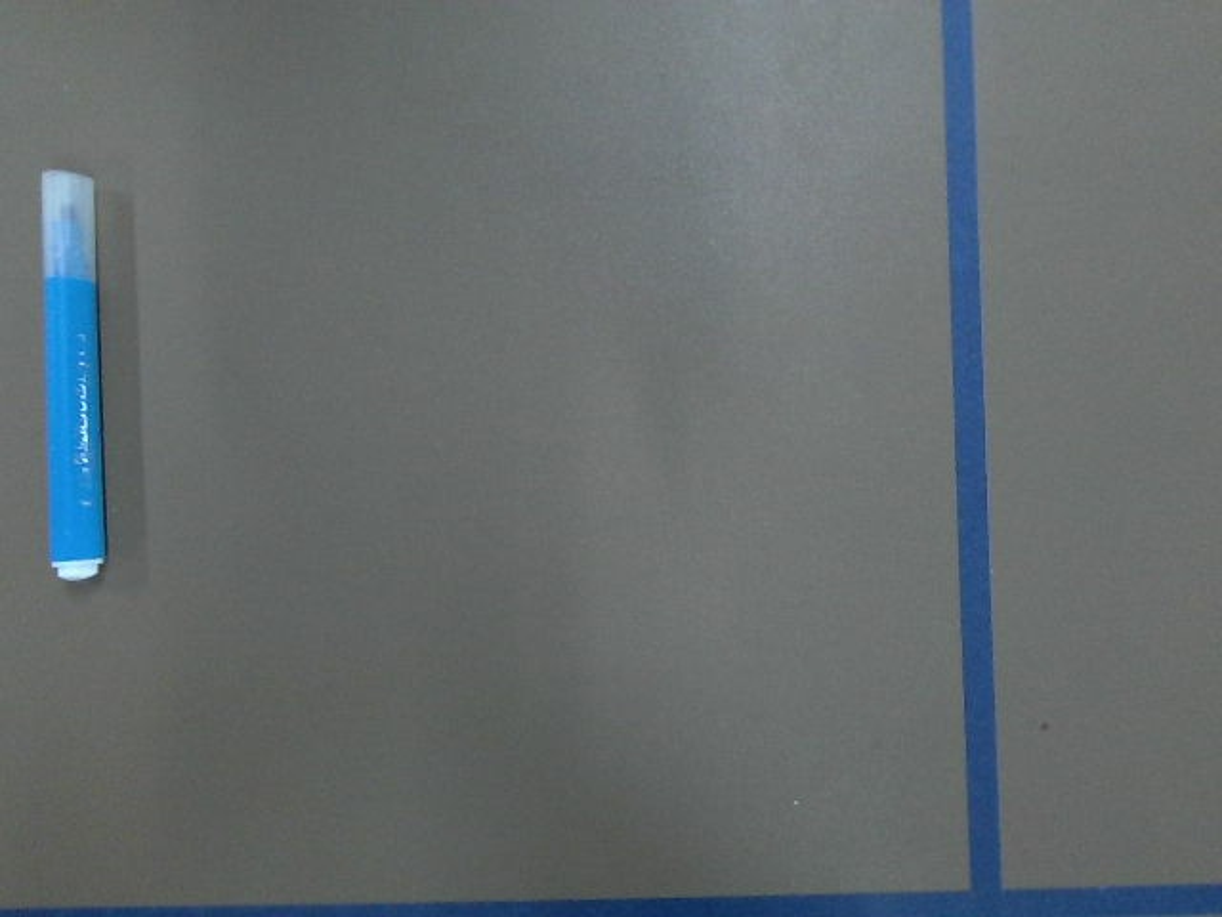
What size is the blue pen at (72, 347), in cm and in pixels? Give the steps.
Real span ≈ 13.4 cm
Edge pixels: (68, 172), (78, 579)
Span in pixels = √((78 − 68)² + (579 − 172)²) = 407 px
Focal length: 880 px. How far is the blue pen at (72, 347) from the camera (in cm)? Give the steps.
Depth = focal length × real span / span in pixels = 880 × 13.4 / 407 = 29.0 cm
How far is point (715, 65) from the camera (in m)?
0.300
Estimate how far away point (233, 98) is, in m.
0.302
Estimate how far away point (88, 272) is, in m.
0.293
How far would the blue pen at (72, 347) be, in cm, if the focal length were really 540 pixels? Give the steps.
Depth = focal length × real span / span in pixels = 540 × 13.4 / 407 = 17.8 cm
